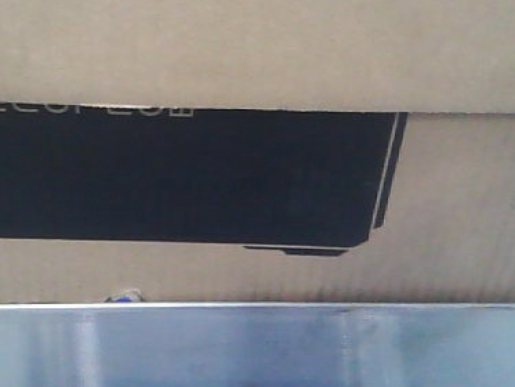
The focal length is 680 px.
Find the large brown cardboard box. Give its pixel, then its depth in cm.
(57, 57), 24.0 cm
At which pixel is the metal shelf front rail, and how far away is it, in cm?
(24, 364), 33.7 cm
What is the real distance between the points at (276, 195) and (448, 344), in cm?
12.0
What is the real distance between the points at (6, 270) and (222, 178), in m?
0.109
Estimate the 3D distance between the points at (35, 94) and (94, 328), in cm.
12.9
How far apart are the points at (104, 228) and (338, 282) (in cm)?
11.1
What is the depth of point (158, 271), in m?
0.311
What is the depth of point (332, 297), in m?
0.318
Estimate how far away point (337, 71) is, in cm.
24.5
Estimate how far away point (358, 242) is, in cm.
30.2
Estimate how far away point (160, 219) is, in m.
0.296
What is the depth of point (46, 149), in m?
0.277
